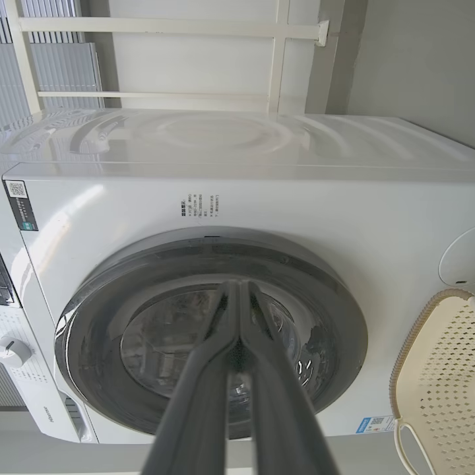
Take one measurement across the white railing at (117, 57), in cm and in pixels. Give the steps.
Actual size ≈ 82.8 cm
Opposite edges: (16, 57), (283, 57)
Size in pixels = 283 − 16 = 267 px
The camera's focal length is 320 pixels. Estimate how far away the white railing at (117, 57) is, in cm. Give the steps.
Depth = focal length × actual size ÷ size in pixels = 320 × 82.8 ÷ 267 = 99.2 cm
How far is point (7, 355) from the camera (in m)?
0.481
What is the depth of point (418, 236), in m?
0.427
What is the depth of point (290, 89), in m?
1.151
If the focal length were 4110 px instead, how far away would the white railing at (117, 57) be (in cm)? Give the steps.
Depth = focal length × actual size ÷ size in pixels = 4110 × 82.8 ÷ 267 = 1274.6 cm
